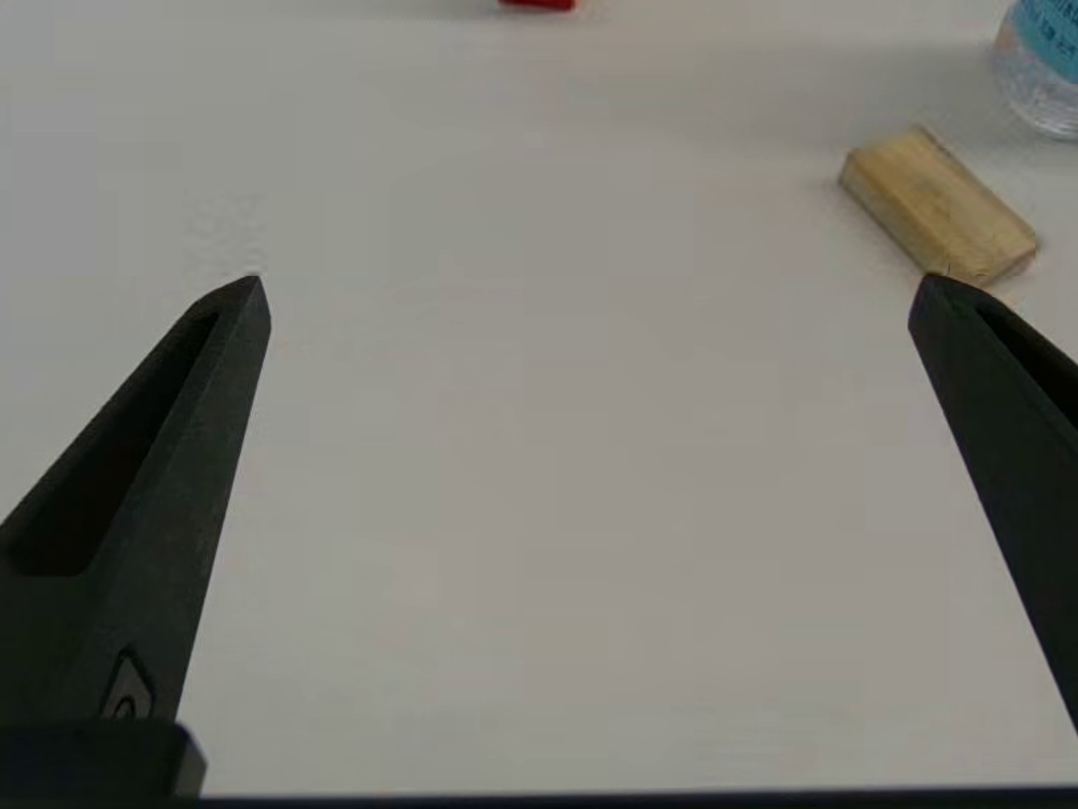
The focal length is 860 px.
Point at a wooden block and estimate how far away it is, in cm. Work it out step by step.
Pixel: (912, 184)
Edge pixels: (866, 145), (1005, 274)
Span in pixels = √((1005 - 866)² + (274 - 145)²) = 190 px
Real span ≈ 6.2 cm
Depth = focal length × real span / span in pixels = 860 × 6.2 / 190 = 28.1 cm
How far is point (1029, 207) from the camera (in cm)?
29.6
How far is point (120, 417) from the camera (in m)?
0.09
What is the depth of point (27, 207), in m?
0.31
